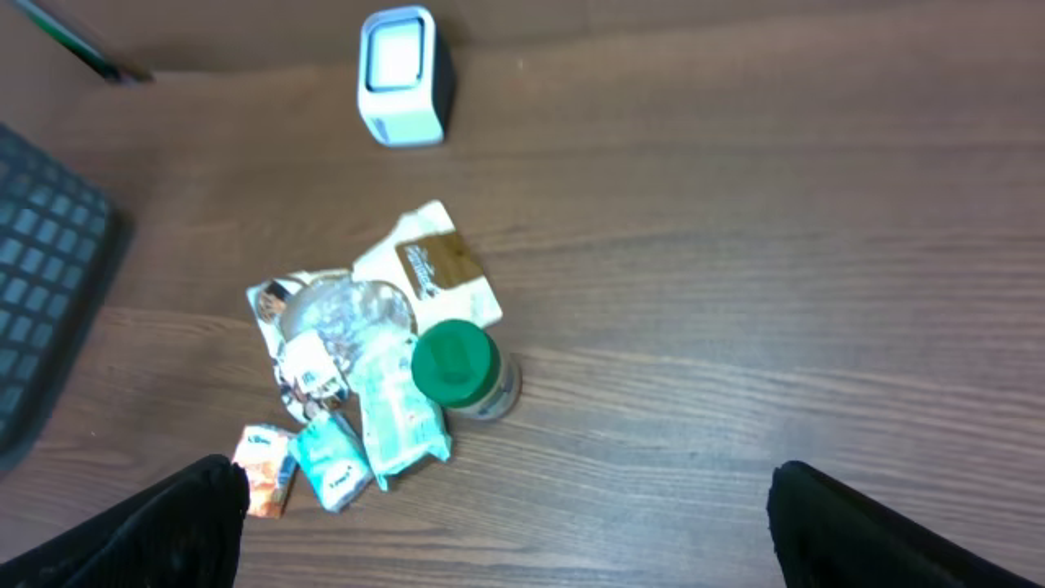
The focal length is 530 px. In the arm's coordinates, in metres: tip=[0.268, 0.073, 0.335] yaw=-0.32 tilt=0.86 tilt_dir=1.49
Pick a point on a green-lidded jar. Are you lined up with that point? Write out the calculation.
Green-lidded jar: pixel (466, 373)
Where the gripper would land if lowered straight down: (640, 509)
Offset right in the picture ≈ -0.115 m
Offset up in the picture ≈ 0.093 m
Picture right, in the arm's axes = (cos(yaw), sin(yaw)) = (cos(-0.32), sin(-0.32)) = (0.949, -0.315)
Picture up, in the arm's axes = (-sin(yaw), cos(yaw)) = (0.315, 0.949)
Move = offset right × picture right + offset up × picture up = -0.115 × (0.949, -0.315) + 0.093 × (0.315, 0.949) = (-0.080, 0.124) m
Target = tip + move = (0.268, 0.073) + (-0.080, 0.124) = (0.188, 0.197) m
Length of the move = √((-0.080)² + 0.124²) = 0.148 m
Lined up (within 0.02 m)? 0.148 ≥ 0.02, so no
